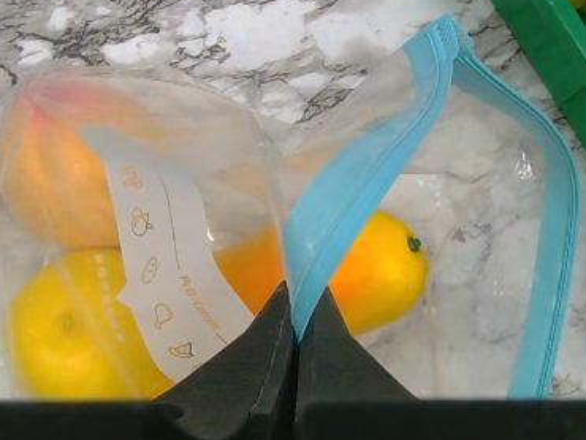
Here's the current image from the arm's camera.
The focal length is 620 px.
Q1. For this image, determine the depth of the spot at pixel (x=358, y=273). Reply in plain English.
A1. The spot at pixel (x=358, y=273) has a depth from the camera of 24.5 cm.

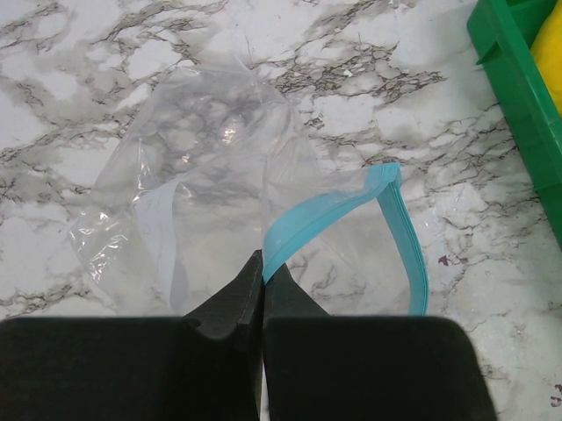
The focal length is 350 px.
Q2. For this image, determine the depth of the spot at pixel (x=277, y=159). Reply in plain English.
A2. The spot at pixel (x=277, y=159) has a depth from the camera of 32.2 cm.

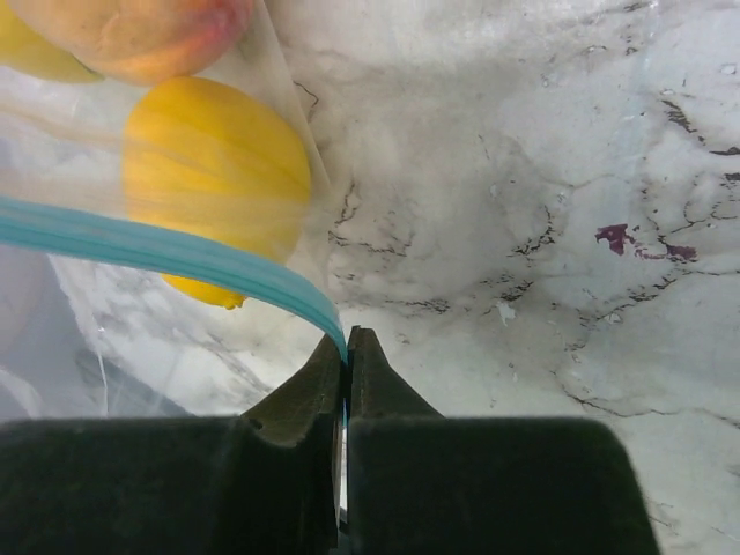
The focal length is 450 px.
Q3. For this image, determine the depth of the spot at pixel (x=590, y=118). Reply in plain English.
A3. The spot at pixel (x=590, y=118) has a depth from the camera of 12.3 cm.

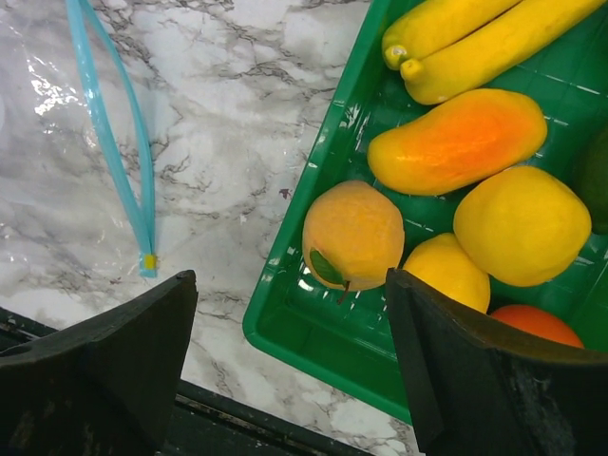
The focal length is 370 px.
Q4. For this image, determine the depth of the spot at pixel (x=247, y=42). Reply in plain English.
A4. The spot at pixel (x=247, y=42) has a depth from the camera of 31.8 cm.

